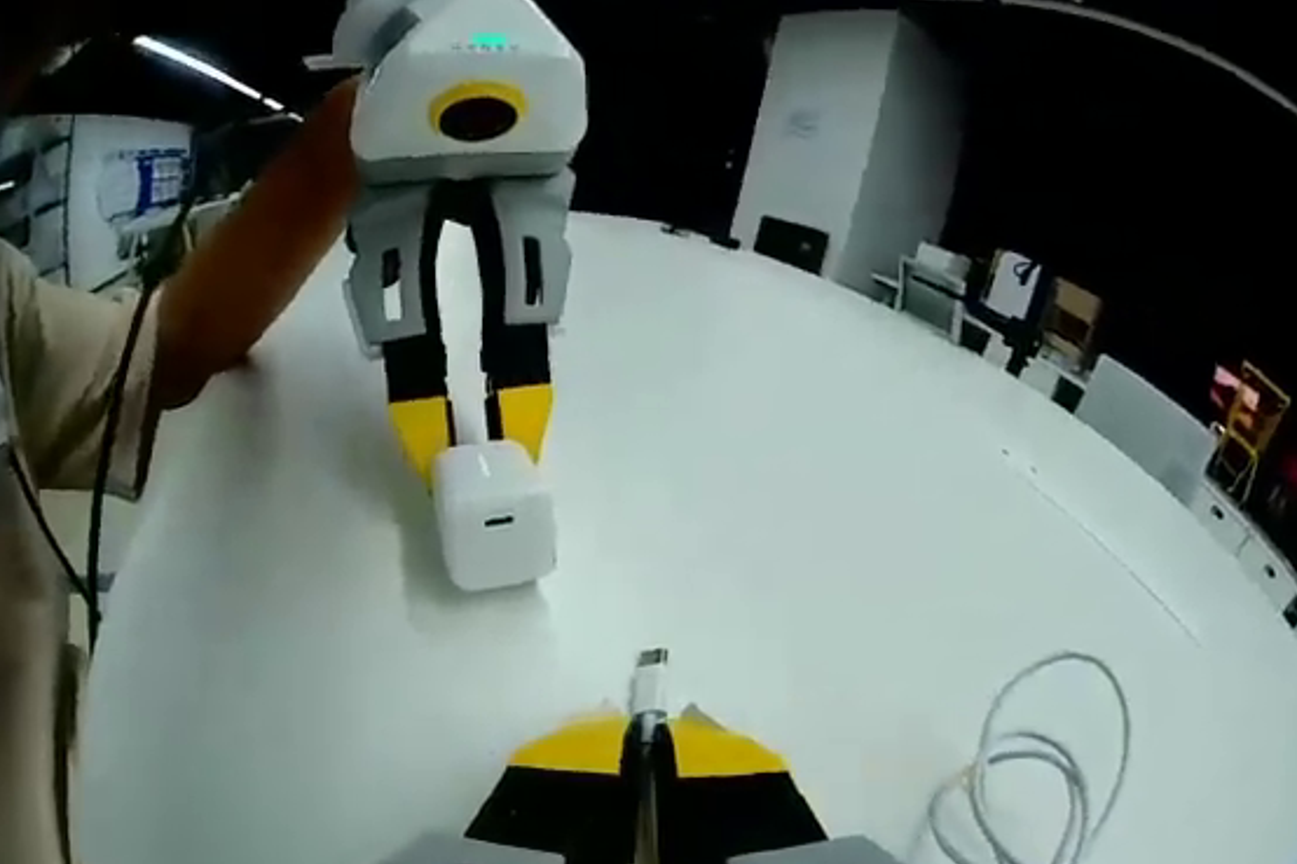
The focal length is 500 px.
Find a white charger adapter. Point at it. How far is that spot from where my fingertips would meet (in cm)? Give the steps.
Where the fingertips would meet: pixel (683, 677), depth ≈ 12.8 cm
White charger adapter: pixel (492, 504), depth ≈ 13.4 cm
Ahead = object depth - fingertip depth = 13.4 - 12.8 = 0.6 cm
Right of the fingertips ≈ -5.3 cm
Down from the fingertips ≈ -4.7 cm
Total distance = √(ahead² + right² + down²) = √(0.6² + (-5.3)² + (-4.7)²) = 7.1 cm
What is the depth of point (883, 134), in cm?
200.3
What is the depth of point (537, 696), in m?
0.129
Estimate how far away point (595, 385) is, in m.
0.314
